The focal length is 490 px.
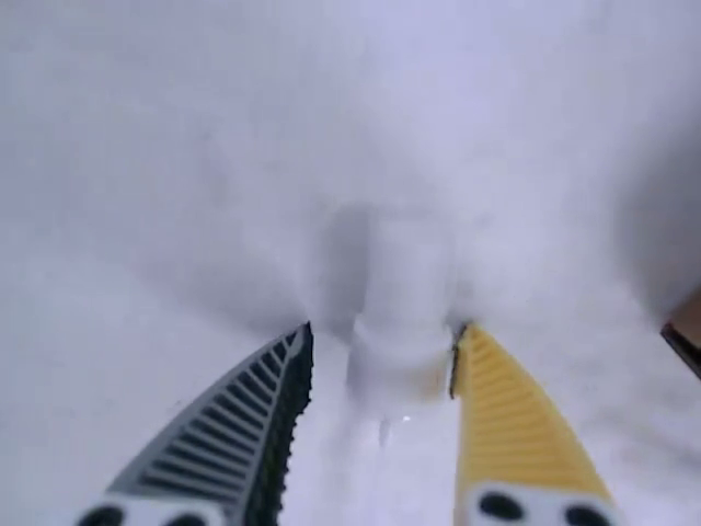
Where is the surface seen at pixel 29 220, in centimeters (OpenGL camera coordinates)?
(-7.8, 1.1, -11.9)

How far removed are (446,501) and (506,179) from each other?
0.353ft

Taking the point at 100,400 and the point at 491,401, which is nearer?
the point at 491,401

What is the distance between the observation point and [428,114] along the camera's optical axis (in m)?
0.108

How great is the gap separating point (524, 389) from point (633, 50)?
74 millimetres

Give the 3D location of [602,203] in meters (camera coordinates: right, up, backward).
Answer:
(0.058, 0.015, -0.116)

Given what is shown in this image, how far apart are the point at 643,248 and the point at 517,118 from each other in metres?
0.046

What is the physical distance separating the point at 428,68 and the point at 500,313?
0.064 m

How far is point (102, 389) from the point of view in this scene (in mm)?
141

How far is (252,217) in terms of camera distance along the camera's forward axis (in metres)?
0.118

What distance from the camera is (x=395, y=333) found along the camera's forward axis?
12.2cm

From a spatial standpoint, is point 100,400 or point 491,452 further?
point 100,400

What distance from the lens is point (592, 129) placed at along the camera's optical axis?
109 millimetres

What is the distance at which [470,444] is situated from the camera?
0.307 ft

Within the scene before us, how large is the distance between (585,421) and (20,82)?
166 mm

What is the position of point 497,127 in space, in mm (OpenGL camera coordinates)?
(32, 30, -109)

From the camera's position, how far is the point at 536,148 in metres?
0.111

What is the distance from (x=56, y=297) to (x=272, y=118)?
74 mm

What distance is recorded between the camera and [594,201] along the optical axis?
0.116 metres

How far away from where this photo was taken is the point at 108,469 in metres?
0.155
